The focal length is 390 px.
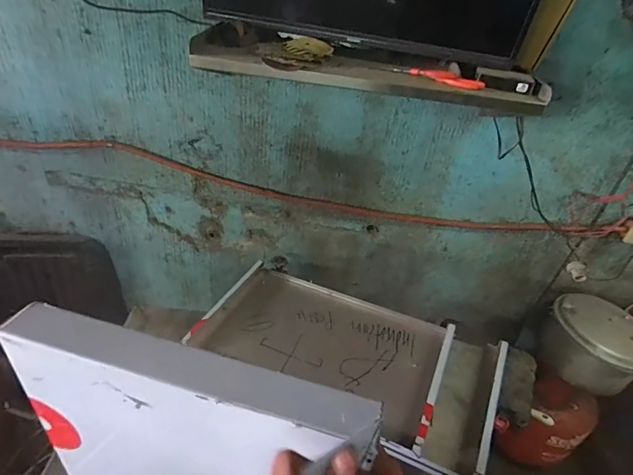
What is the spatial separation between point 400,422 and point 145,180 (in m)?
1.124

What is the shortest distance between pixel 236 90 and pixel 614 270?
1.373 meters

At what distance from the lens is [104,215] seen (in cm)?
144.1

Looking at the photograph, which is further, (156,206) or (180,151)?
(156,206)

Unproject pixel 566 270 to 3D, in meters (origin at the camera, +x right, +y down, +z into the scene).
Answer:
(0.796, 0.106, 1.235)

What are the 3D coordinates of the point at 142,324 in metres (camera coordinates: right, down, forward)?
(-0.422, 0.210, 0.937)

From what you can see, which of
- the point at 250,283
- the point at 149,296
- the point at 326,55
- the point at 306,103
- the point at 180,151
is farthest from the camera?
the point at 149,296

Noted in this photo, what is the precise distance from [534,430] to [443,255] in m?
0.723

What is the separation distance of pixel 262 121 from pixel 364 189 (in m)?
0.385

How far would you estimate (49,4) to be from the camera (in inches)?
41.19

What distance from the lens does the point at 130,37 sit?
1078mm

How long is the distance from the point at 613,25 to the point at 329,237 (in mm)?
935

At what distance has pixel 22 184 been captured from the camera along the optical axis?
1.409 meters

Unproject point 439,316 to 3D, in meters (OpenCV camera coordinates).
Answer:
(0.456, 0.295, 1.442)

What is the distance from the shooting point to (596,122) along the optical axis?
1.069 m

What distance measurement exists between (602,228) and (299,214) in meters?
0.941

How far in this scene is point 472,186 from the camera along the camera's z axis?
1223 millimetres

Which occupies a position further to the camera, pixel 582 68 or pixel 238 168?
pixel 238 168

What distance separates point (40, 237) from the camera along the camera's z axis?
5.024ft

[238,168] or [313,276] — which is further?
[313,276]

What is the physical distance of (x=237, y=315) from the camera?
897 mm

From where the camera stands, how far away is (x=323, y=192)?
1298 mm

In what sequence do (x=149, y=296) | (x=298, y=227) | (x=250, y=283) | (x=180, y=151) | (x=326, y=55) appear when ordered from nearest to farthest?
1. (x=326, y=55)
2. (x=250, y=283)
3. (x=180, y=151)
4. (x=298, y=227)
5. (x=149, y=296)
